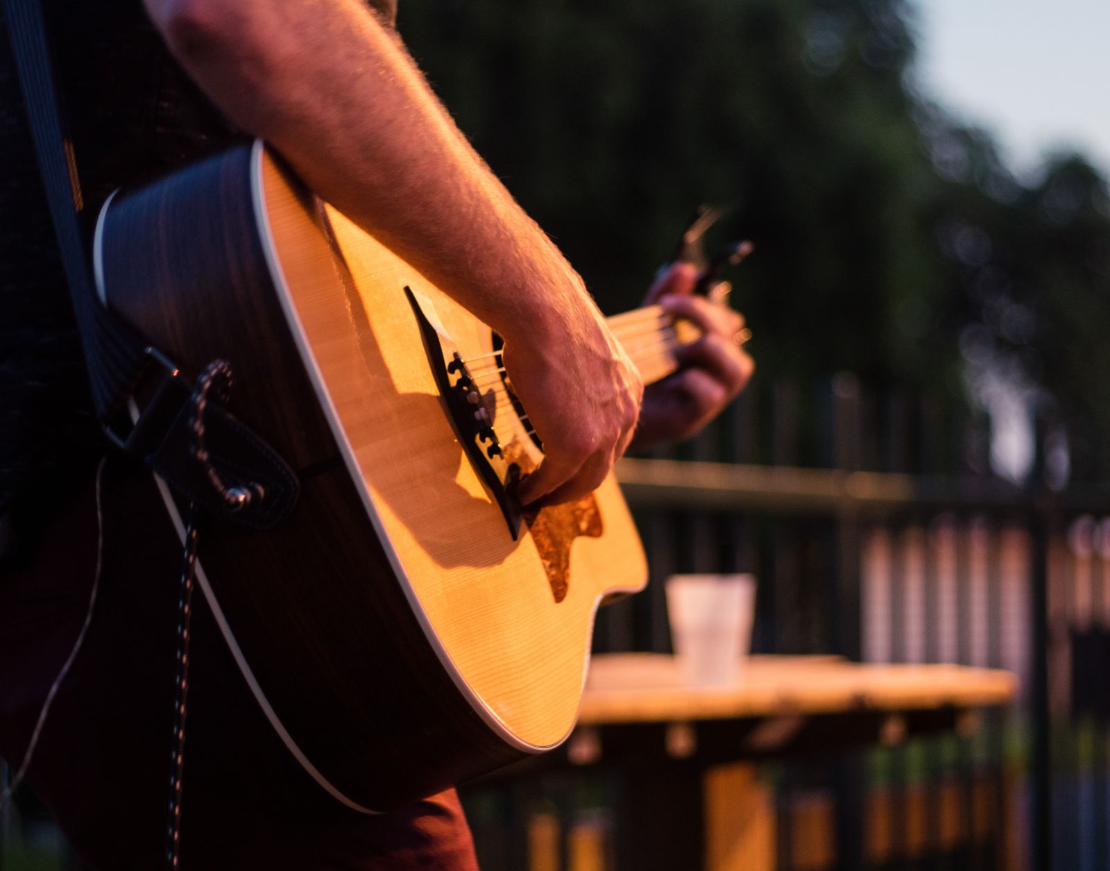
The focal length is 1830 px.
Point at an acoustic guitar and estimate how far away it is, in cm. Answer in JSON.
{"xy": [388, 486], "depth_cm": 101.8}
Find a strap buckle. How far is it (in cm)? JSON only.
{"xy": [152, 408], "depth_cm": 99.5}
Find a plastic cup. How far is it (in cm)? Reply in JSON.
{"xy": [710, 626], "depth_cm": 191.1}
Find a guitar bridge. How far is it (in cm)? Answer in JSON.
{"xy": [467, 413], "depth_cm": 113.2}
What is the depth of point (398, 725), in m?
1.024
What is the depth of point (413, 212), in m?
1.029
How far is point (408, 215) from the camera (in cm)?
102.9
